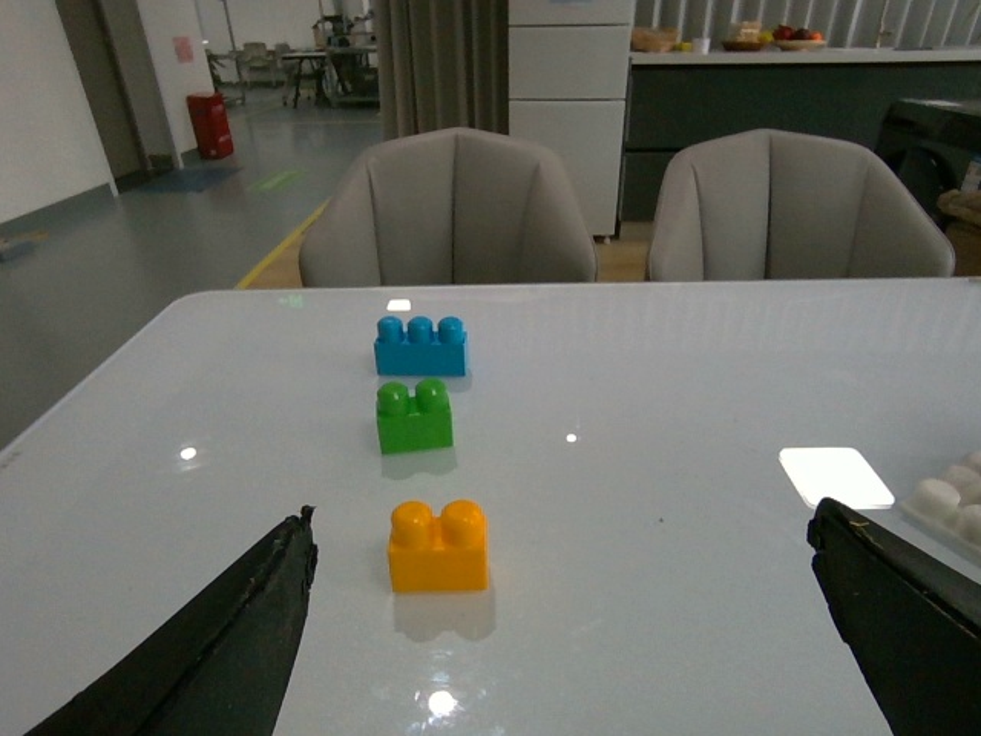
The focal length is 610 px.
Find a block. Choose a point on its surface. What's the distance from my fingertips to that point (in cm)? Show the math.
Where the fingertips would meet: at (544, 505), depth ~ 10.2 cm
Block: at (437, 552), depth ~ 38.3 cm
Ahead = object depth - fingertip depth = 38.3 - 10.2 = 28.1 cm
Right of the fingertips ~ -4.2 cm
Down from the fingertips ~ 8.9 cm
Total distance = sqrt(ahead**2 + right**2 + down**2) = sqrt(28.1**2 + (-4.2)**2 + 8.9**2) = 29.8 cm
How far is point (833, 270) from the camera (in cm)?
103.0
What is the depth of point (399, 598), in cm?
40.1
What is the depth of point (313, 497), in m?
0.49
